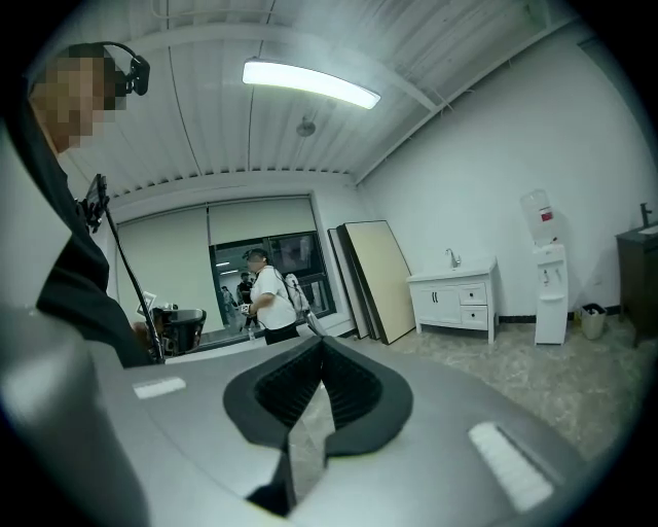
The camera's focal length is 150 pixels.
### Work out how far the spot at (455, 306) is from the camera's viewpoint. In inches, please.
55.5 inches

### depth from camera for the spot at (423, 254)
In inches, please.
85.9 inches

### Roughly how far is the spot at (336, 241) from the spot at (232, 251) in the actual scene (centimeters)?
166.3 centimeters

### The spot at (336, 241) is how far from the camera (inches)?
100.8 inches

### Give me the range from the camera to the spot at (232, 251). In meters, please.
2.205 meters

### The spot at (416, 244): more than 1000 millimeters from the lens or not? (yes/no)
yes

